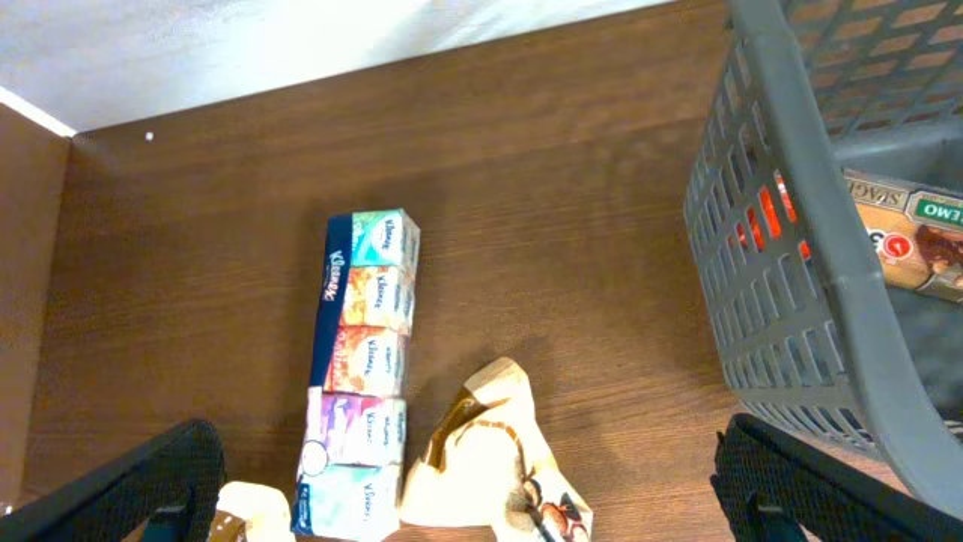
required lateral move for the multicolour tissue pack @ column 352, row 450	Left
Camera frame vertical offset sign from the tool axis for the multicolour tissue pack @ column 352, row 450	Down
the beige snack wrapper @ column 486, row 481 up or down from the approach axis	Down
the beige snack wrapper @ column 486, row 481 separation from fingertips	12.3 in
